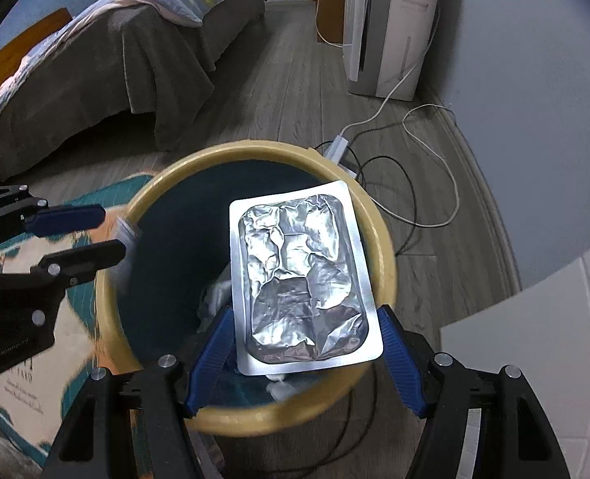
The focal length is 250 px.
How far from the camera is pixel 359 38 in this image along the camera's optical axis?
578 mm

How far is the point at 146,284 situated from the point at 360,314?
22.8 centimetres

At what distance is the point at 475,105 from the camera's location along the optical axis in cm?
44.8

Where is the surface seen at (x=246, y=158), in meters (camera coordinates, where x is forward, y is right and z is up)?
(0.245, -0.050, 0.083)

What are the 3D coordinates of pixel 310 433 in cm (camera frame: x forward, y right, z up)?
(31.9, 2.1, -31.2)

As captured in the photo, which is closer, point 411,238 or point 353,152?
point 411,238

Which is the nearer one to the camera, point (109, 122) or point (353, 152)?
point (353, 152)

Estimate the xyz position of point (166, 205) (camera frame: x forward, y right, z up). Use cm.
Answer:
(24.3, -13.6, 3.7)

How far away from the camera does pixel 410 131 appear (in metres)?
0.647

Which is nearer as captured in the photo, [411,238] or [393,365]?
[393,365]

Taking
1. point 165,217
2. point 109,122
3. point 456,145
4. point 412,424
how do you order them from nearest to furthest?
point 165,217, point 412,424, point 456,145, point 109,122

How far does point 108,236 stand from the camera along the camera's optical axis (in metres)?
0.232

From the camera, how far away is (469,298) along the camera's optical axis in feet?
1.340

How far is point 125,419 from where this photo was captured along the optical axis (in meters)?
0.053

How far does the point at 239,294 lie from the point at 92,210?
11.8 centimetres

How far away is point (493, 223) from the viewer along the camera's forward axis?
0.426m

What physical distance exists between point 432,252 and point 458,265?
0.065 meters

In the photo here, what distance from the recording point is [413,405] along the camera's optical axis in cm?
6.0

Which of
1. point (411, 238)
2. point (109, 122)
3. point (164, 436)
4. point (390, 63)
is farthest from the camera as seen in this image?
point (109, 122)

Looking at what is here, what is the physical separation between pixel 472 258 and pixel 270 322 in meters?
0.520

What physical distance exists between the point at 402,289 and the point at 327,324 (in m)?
0.378

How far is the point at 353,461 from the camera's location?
0.286 meters

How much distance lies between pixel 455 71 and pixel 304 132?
495 mm
